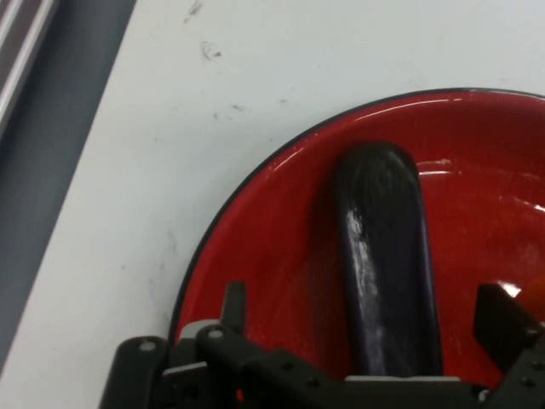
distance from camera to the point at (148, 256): 258 mm
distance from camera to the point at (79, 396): 234 mm
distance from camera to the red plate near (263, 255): 235 mm
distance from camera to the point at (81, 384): 236 mm
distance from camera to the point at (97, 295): 253 mm
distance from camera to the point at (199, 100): 295 mm
